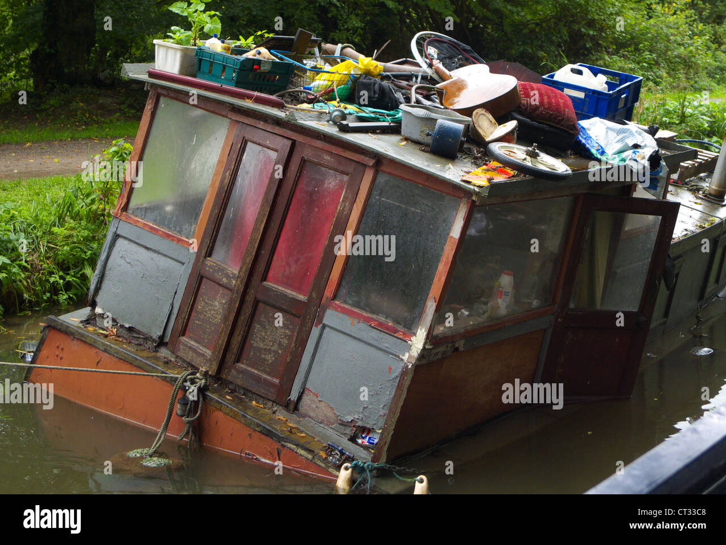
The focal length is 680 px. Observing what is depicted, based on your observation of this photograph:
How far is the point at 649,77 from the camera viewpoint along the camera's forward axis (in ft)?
67.0

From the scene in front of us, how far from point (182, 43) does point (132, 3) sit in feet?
37.1

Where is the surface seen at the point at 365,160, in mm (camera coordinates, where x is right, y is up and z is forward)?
(18, 788, 4801)

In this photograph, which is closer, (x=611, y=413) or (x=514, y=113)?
(x=514, y=113)

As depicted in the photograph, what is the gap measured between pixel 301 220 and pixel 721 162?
6791 mm

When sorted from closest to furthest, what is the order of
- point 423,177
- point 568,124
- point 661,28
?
1. point 423,177
2. point 568,124
3. point 661,28

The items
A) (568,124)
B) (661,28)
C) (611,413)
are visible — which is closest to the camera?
(568,124)

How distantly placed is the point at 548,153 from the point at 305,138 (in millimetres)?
1953

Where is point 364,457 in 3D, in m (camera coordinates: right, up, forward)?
(0.01, -1.27, 4.68)

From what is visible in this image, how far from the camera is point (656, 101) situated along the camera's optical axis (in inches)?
650

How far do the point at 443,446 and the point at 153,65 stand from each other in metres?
4.12

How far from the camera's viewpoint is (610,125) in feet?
18.7

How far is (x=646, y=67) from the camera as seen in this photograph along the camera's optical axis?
20.8 meters

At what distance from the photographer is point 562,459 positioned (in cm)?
584

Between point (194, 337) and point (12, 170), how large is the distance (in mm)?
7434

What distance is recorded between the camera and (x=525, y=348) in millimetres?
5743

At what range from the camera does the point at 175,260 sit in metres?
5.73

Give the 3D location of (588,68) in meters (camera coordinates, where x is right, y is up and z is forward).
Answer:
(2.19, 1.98, 6.59)

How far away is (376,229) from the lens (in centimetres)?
485

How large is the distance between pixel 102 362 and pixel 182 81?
2.47 metres

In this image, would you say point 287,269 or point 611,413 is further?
point 611,413

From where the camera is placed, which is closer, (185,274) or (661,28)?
(185,274)

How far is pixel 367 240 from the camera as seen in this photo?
487 centimetres
